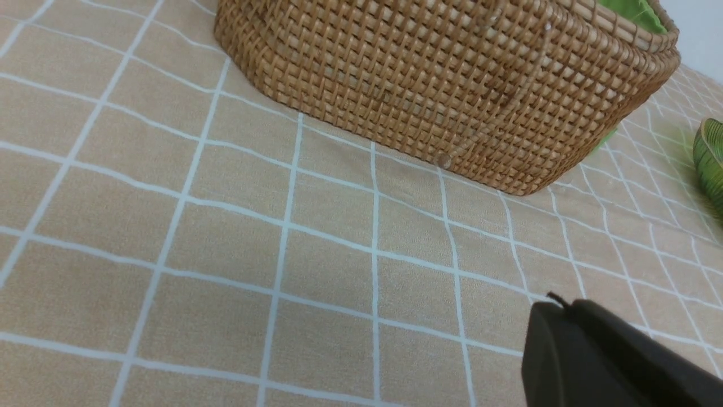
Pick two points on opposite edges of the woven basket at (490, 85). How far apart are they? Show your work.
Physical size ≈ 21.9 cm
Edge pixels: (270, 97), (648, 97)
Size in the image = 648 - 270 = 378 px
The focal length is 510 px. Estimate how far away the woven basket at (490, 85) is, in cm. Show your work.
Distance from the camera = focal length · physical size / size in the image = 510 · 21.9 / 378 = 29.5 cm
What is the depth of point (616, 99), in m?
0.286
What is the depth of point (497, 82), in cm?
27.6
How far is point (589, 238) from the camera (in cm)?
36.5
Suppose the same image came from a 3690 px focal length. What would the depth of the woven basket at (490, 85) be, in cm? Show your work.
Distance from the camera = focal length · physical size / size in the image = 3690 · 21.9 / 378 = 213.8 cm
